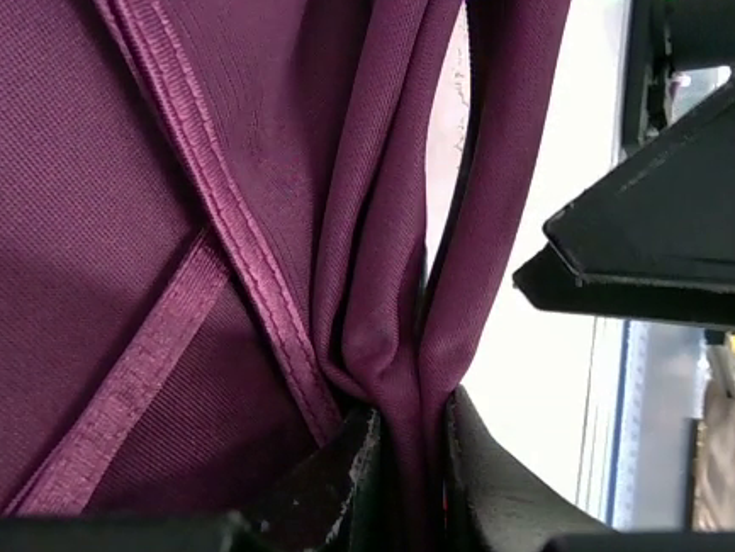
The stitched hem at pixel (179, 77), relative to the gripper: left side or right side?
left

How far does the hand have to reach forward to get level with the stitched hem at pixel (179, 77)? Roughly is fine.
about 5 mm

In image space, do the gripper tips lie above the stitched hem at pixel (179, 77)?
no

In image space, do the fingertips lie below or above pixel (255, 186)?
below

